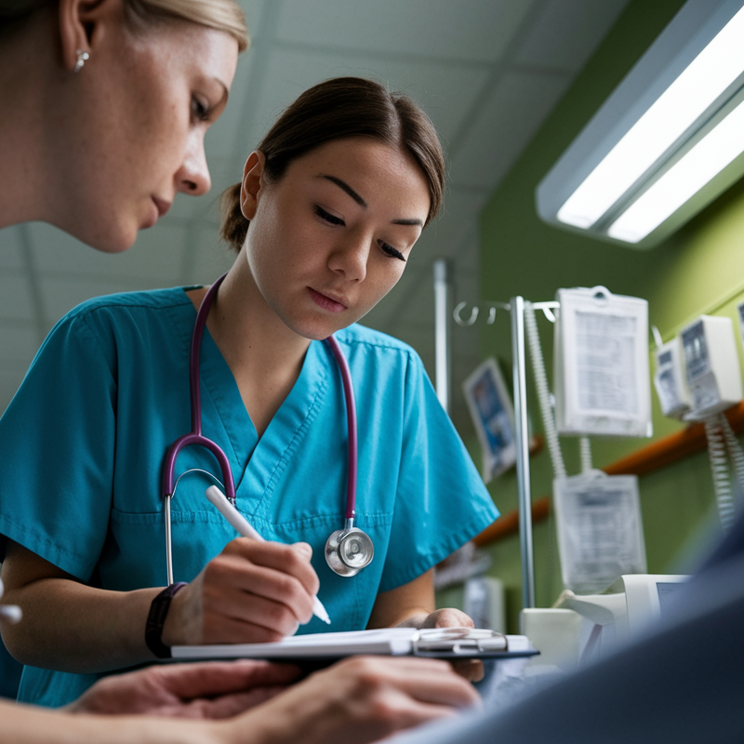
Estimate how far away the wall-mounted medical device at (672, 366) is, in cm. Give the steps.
Edges: (656, 326), (673, 419)
Actual size ~ 19.8 cm
Size in the image = sqrt((673 - 656)**2 + (419 - 326)**2) = 95 px
Focal length ~ 840 px
Depth = focal length * actual size / size in the image = 840 * 19.8 / 95 = 175.1 cm
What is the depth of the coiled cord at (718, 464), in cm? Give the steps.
Edges: (713, 415), (726, 527)
Actual size ~ 22.2 cm
Size in the image = sqrt((726 - 713)**2 + (527 - 415)**2) = 113 px
Depth = focal length * actual size / size in the image = 840 * 22.2 / 113 = 165.0 cm
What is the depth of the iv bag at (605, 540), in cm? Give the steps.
Edges: (594, 470), (594, 594)
Actual size ~ 27.7 cm
Size in the image = 594 - 470 = 124 px
Depth = focal length * actual size / size in the image = 840 * 27.7 / 124 = 187.6 cm
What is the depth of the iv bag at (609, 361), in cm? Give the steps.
Edges: (602, 286), (602, 435)
Actual size ~ 32.1 cm
Size in the image = 435 - 286 = 149 px
Depth = focal length * actual size / size in the image = 840 * 32.1 / 149 = 181.0 cm
